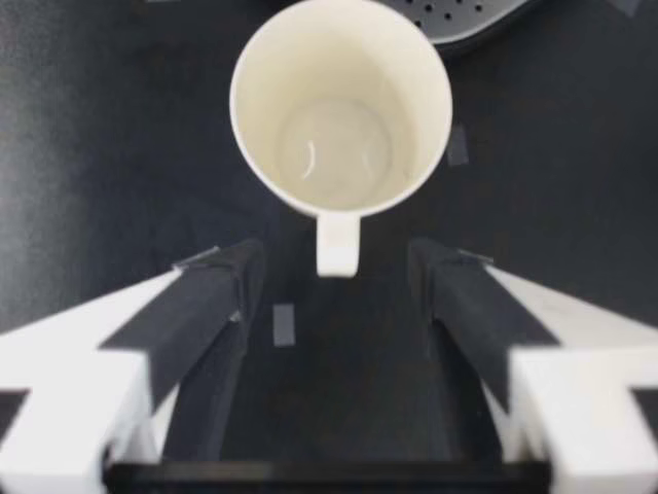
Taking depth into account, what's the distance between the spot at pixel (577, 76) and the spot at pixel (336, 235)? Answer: approx. 16.8 centimetres
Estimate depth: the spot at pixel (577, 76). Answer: approx. 32.2 centimetres
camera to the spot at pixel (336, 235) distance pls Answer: approx. 23.6 centimetres
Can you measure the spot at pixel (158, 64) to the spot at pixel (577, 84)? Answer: approx. 20.5 centimetres
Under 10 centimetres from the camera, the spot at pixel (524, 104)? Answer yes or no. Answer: no
